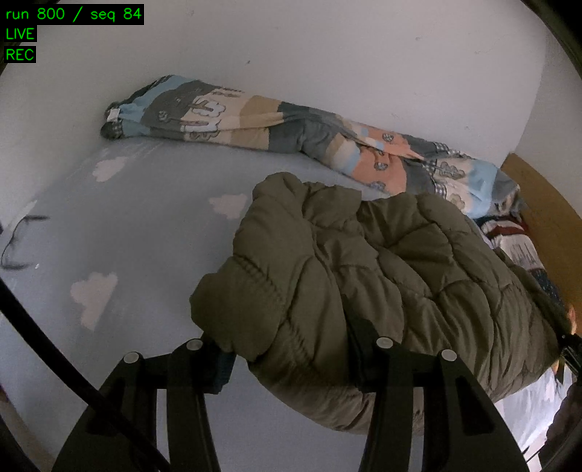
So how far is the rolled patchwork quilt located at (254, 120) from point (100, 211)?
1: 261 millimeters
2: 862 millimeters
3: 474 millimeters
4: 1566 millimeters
3
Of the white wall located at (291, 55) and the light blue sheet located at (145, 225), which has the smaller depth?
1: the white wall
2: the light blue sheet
2
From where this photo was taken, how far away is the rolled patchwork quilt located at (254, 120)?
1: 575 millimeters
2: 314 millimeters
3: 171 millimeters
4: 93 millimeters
1
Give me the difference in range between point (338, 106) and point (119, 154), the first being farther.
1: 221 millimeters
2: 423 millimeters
2
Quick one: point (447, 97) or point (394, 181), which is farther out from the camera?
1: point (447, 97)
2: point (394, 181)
1
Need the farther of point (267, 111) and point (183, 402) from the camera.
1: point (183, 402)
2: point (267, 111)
2
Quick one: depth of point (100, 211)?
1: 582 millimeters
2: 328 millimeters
2
